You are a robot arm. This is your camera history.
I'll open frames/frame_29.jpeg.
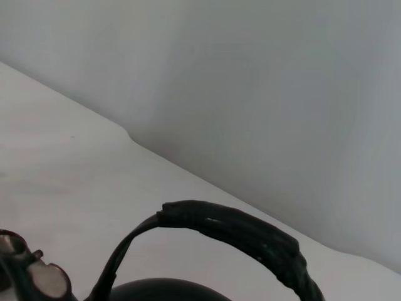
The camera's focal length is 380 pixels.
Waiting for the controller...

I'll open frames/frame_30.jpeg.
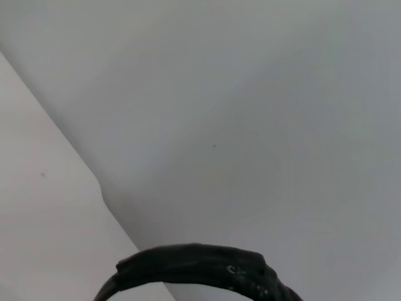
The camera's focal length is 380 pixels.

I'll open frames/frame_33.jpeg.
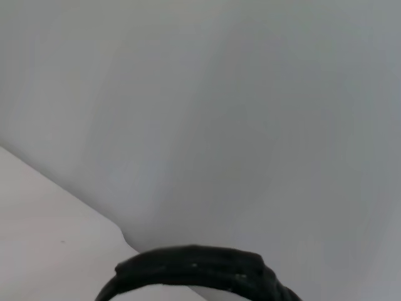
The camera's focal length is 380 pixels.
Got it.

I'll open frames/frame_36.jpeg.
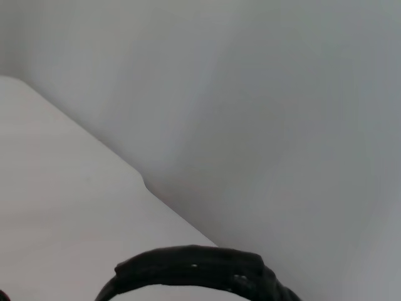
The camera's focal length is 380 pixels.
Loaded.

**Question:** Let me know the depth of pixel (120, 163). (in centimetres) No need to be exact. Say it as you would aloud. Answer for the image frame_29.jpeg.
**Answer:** fifty-two centimetres

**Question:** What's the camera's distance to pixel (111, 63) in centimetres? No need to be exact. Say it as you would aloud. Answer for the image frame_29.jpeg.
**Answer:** sixty-two centimetres

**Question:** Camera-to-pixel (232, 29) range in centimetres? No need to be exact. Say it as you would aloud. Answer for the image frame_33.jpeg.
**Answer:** forty-seven centimetres

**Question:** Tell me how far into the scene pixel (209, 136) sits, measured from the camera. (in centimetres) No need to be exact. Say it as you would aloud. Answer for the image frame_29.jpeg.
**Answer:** fifty-four centimetres

